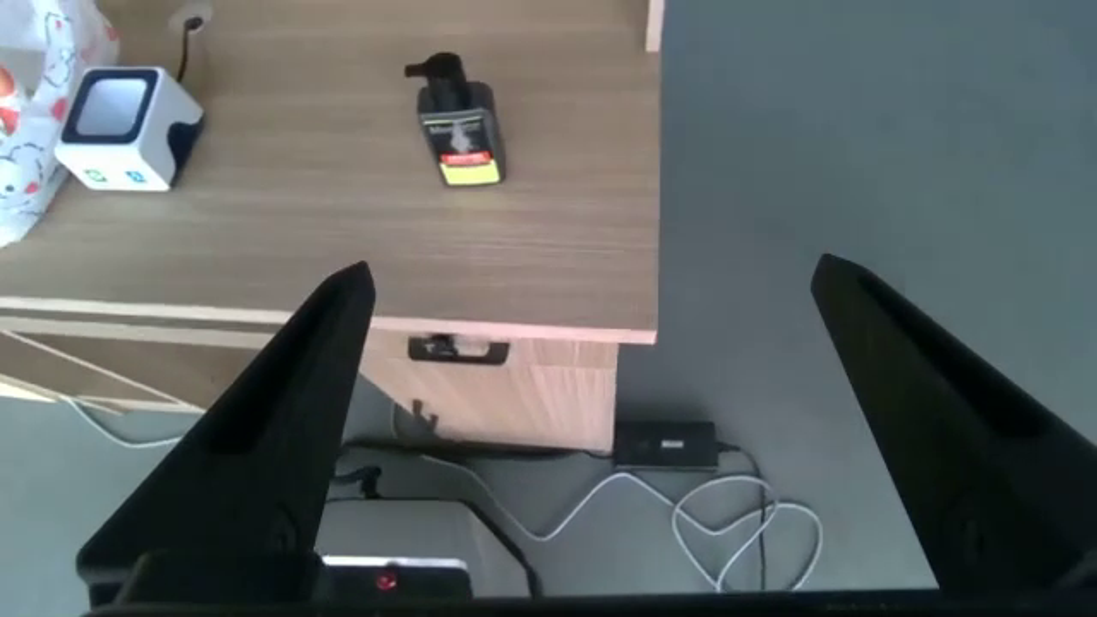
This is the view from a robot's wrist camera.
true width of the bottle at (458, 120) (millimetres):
63
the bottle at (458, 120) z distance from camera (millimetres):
470
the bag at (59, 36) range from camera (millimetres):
567
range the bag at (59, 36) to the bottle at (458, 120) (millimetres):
449
